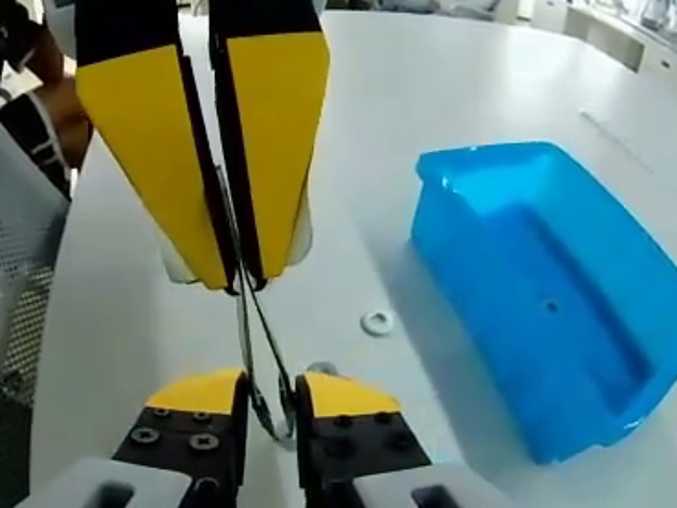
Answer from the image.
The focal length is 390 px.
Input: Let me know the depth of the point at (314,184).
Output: Roughly 10.2 in
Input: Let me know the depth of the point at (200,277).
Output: Roughly 2.5 in
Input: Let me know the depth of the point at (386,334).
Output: Roughly 7.3 in
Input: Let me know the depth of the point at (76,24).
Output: Roughly 2.1 in
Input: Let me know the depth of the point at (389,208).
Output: Roughly 9.8 in
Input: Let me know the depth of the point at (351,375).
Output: Roughly 6.6 in
